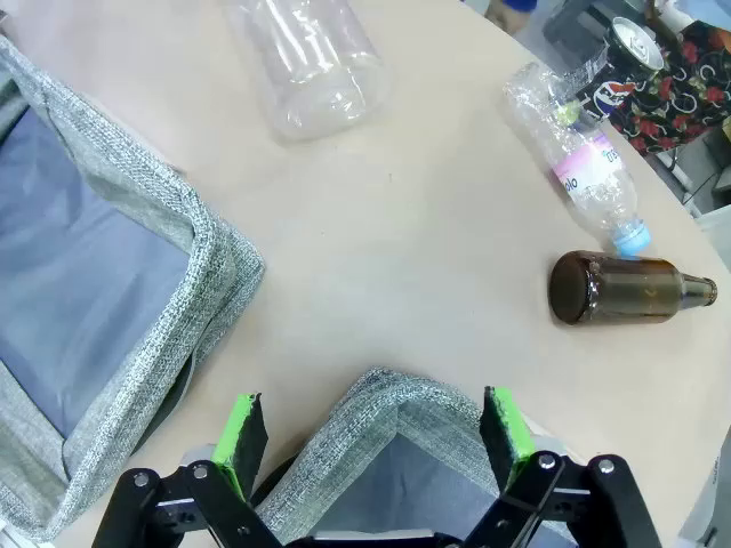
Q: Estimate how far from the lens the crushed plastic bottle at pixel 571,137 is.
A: 27.0 cm
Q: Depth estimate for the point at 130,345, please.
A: 23.7 cm
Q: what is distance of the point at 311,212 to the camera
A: 27.3 cm
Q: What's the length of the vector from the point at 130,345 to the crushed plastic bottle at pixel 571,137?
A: 34.6 cm
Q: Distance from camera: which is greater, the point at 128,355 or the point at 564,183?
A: the point at 564,183
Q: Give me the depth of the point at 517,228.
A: 29.4 cm
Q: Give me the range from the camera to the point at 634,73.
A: 23.0 cm
